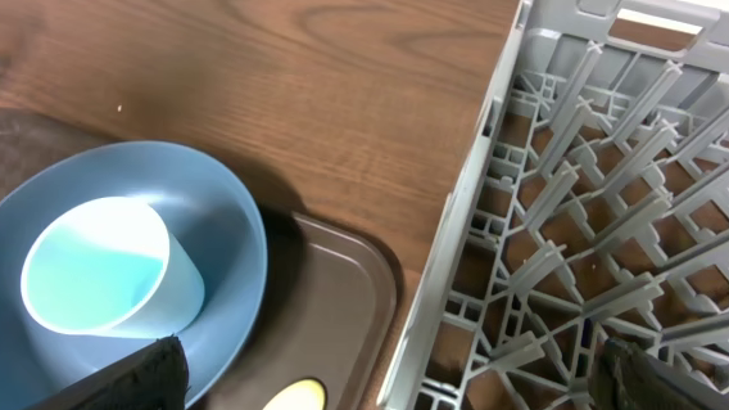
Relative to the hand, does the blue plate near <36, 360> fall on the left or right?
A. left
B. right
A
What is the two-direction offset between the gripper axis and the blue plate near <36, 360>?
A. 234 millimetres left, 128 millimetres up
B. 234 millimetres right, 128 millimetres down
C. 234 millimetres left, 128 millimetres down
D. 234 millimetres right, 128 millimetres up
C
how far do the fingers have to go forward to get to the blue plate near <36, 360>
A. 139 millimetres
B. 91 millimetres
A
